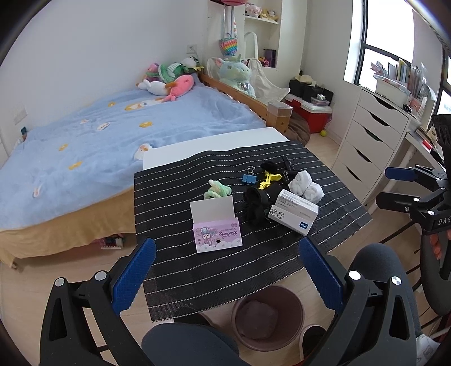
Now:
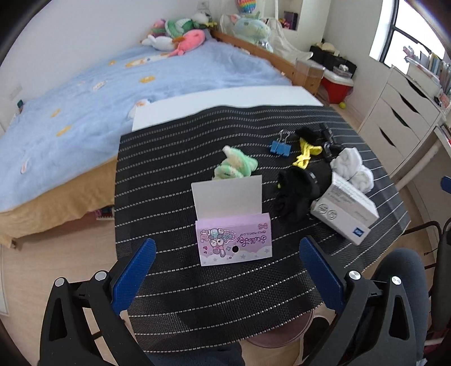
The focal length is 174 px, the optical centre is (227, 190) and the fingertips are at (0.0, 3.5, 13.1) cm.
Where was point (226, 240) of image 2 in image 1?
[212, 235]
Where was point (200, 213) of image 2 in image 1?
[195, 220]
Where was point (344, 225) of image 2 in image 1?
[291, 221]
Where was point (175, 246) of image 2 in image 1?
[178, 243]
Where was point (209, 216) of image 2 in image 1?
[201, 221]
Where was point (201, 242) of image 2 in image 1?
[196, 236]
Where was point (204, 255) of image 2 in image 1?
[199, 245]
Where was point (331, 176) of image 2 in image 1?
[281, 191]
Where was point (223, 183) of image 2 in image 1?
[209, 201]
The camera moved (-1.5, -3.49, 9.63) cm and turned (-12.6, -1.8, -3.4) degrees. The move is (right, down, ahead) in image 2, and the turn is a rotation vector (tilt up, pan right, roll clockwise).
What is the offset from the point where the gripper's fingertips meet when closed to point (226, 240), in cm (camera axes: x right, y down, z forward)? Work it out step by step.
Match in image 1: (212, 235)
Lens distortion: small
Corrected for the turn = (212, 235) rotated by (12.6, 1.8, 3.4) degrees = (216, 195)
Parallax in y = 195 - 240 = -45 px
Pixels from centre = 195 - 190 = 5 px
Depth = (focal length · move down - pixels from centre · move ahead) / parallax = (174 · (-3.49) - 5 · 9.63) / (-45) = (-607.26 - 48.15) / (-45) = -655.41 / (-45) = 14.6 cm
Right of the camera = (x - centre x) · depth / focal length = (226 - 227) · 14.6 / 174 = -0.1 cm
Down from the camera = (y - centre y) · depth / focal length = (240 - 190) · 14.6 / 174 = 4.2 cm
From the fingertips = (right, down, depth) - fingertips = (-0.1, 4.2, 14.6) - (0.0, 3.5, 13.1) = (-0.1, 0.7, 1.5) cm
Between the fingers? maybe
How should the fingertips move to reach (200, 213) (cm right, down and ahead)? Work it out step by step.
Match in image 1: (195, 220)
Lens distortion: small
Corrected for the turn = (195, 220) rotated by (12.6, 1.8, 3.4) degrees = (200, 180)
Parallax in y = 180 - 213 = -33 px
Pixels from centre = 180 - 190 = -10 px
Depth = (focal length · move down - pixels from centre · move ahead) / parallax = (174 · (-3.49) - (-10) · 9.63) / (-33) = (-607.26 - (-96.3)) / (-33) = -510.96 / (-33) = 15.5 cm
Right of the camera = (x - centre x) · depth / focal length = (200 - 227) · 15.5 / 174 = -2.4 cm
Down from the camera = (y - centre y) · depth / focal length = (213 - 190) · 15.5 / 174 = 2.0 cm
From the fingertips = (right, down, depth) - fingertips = (-2.4, 2.0, 15.5) - (0.0, 3.5, 13.1) = (-2.4, -1.5, 2.4) cm
Between the fingers? no
